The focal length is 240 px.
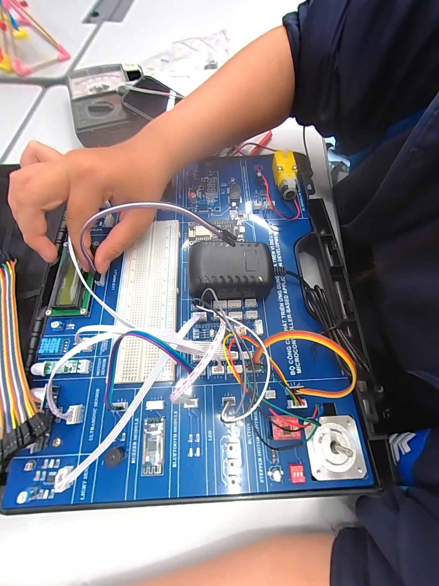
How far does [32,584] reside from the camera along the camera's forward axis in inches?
7.27

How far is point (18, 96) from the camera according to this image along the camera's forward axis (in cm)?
45.7

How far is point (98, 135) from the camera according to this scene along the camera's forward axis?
0.352m

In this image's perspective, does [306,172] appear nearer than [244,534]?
No

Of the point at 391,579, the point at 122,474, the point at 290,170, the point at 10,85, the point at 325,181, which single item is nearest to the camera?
the point at 391,579

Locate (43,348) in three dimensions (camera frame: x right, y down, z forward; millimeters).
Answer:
(-151, 48, 207)

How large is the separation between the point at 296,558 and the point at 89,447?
0.543 ft

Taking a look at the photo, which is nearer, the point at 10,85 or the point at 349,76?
the point at 349,76

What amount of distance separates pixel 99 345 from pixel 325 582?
22.8 centimetres

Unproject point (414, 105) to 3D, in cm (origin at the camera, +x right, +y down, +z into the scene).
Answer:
(15.8, -15.2, 19.4)

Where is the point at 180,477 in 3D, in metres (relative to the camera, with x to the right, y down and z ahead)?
(-0.029, 0.137, 0.178)

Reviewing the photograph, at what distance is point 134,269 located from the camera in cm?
23.7

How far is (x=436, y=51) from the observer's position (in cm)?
16.3

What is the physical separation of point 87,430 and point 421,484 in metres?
0.242

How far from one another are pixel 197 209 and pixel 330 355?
0.206 meters

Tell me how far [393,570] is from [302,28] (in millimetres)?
412

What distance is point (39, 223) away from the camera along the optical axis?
184 mm

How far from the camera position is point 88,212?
18.6 cm

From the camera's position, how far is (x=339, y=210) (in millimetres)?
318

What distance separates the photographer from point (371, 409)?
7.77 inches

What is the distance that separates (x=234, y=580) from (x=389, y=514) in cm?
10.7

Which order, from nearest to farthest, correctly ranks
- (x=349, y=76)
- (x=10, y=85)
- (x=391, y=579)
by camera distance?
1. (x=391, y=579)
2. (x=349, y=76)
3. (x=10, y=85)
